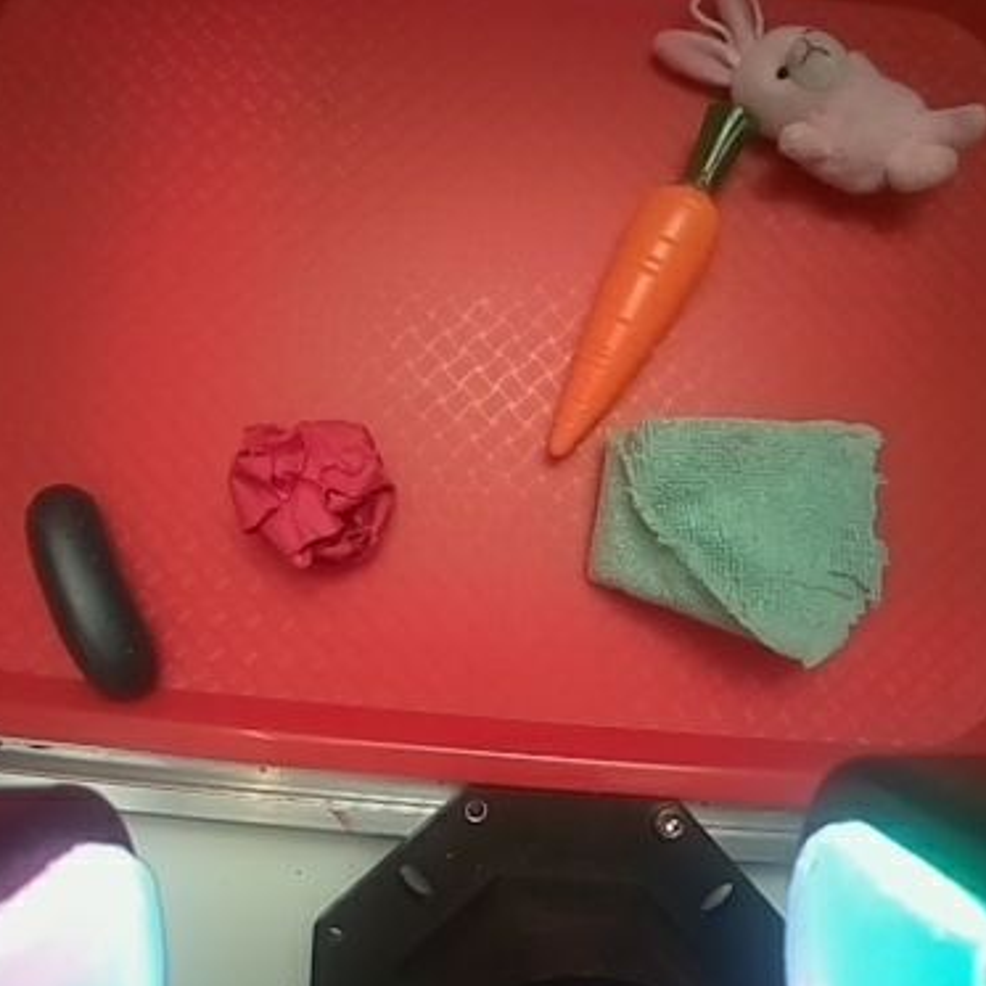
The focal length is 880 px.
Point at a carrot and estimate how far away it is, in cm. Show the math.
Position in the image: (638, 313)
Edge pixels: (549, 454), (744, 112)
Apparent size = √((744 − 549)² + (454 − 112)²) = 394 px
Actual size ≈ 13.3 cm
Depth = focal length × actual size / apparent size = 880 × 13.3 / 394 = 29.7 cm
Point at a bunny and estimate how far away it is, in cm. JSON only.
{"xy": [826, 101], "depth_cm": 27.2}
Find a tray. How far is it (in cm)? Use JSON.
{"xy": [173, 109], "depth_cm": 30.5}
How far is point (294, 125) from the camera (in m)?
0.303
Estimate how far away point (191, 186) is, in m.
0.301
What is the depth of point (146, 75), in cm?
30.6
